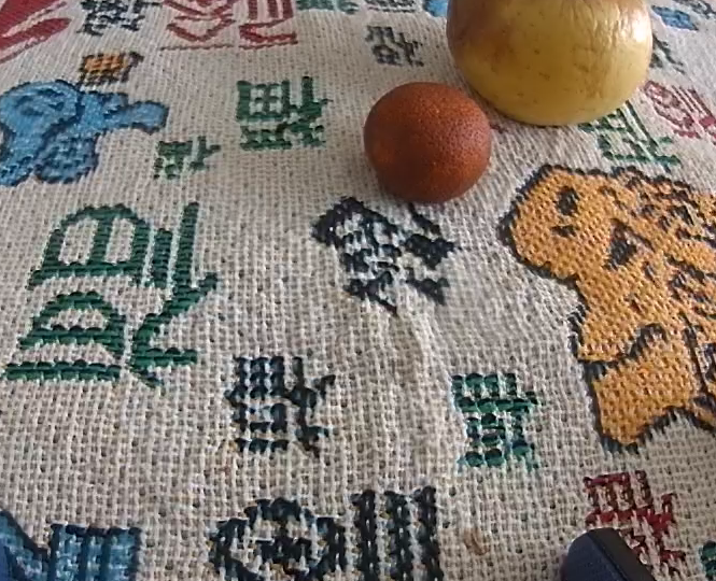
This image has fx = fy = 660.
Relative to the camera, the small round reddish-orange fruit located at x=426, y=141 sits at a depth of 6 inches.
Relative to the camera, the woven beige tablecloth located at x=183, y=300 sits at a depth of 6 inches.
Relative to the camera, pixel x=286, y=353 sits at a depth of 5 inches.
Relative to the camera, pixel x=54, y=47 sits at a depth of 9 inches.
Relative to the camera, pixel x=681, y=542 sits at a depth of 5 inches.
Relative to the camera, pixel x=599, y=281 sits at a depth of 6 inches.
Between pixel x=436, y=65 and pixel x=528, y=396, the greater distance from the camera belongs to pixel x=436, y=65.
